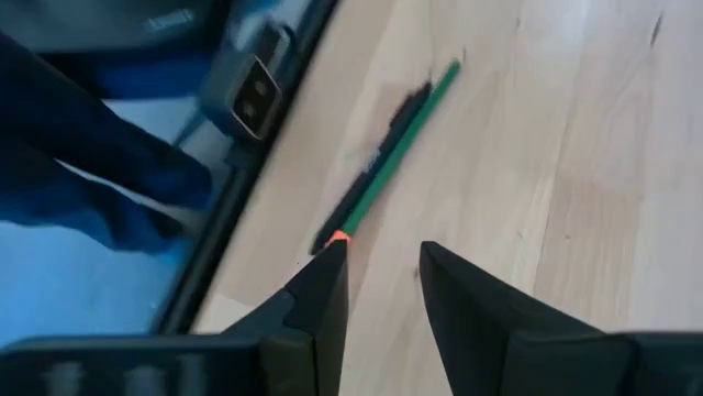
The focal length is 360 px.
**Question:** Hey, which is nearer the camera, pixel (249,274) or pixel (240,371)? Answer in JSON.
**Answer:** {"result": "pixel (240,371)"}

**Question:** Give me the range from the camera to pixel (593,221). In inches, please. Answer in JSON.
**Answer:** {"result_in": 8.2}

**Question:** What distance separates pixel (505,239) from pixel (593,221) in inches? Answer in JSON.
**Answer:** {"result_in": 2.0}

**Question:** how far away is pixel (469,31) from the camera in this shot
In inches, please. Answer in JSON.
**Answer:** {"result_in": 10.6}

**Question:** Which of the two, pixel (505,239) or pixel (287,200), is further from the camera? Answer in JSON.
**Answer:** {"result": "pixel (287,200)"}

